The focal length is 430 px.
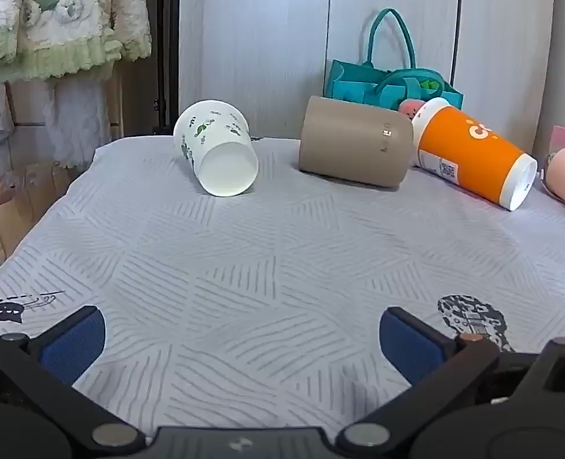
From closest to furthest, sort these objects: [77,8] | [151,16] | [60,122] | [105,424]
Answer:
1. [105,424]
2. [77,8]
3. [60,122]
4. [151,16]

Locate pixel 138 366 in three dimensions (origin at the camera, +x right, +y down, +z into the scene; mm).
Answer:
(-64, 63, 182)

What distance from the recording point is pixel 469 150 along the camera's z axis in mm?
405

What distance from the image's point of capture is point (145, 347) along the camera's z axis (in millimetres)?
194

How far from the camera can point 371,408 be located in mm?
175

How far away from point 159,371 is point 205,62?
0.874m

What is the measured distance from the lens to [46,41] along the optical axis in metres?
0.563

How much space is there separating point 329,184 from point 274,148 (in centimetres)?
10.0

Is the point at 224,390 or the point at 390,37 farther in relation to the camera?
the point at 390,37

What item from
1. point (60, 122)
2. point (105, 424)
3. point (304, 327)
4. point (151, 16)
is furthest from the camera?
point (151, 16)

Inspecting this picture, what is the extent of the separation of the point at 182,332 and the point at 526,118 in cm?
124.5

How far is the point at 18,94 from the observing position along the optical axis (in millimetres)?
992

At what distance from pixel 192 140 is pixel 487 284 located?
0.263m

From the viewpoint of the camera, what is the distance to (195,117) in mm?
373

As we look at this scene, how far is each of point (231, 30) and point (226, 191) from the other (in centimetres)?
68.2

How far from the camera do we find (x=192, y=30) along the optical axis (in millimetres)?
882

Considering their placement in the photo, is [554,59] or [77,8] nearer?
[77,8]

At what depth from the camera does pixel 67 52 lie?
587 millimetres

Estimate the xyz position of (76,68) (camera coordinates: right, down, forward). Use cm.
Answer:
(-33.3, -26.4, 60.7)

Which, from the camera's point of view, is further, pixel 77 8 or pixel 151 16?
pixel 151 16

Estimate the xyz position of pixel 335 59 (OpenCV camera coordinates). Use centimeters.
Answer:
(13.1, -40.0, 95.8)

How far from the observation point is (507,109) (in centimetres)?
107.8

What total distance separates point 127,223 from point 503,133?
1143 mm
